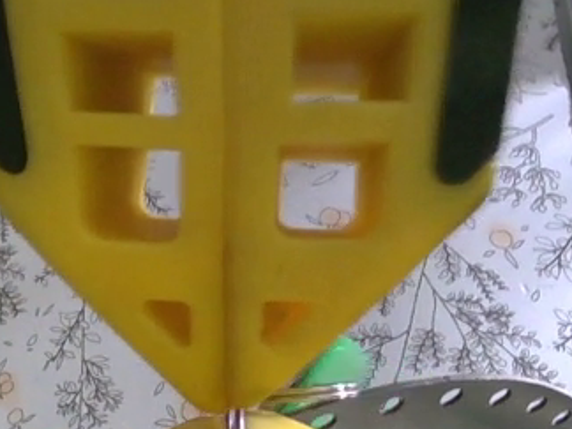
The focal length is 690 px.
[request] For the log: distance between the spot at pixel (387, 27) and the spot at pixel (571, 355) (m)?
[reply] approximately 0.223 m
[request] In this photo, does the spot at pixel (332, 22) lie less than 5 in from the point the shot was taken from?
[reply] yep
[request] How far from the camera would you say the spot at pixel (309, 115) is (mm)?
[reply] approximately 64 mm
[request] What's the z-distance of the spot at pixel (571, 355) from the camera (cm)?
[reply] approximately 25.5 cm
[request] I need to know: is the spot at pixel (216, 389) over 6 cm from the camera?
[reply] yep
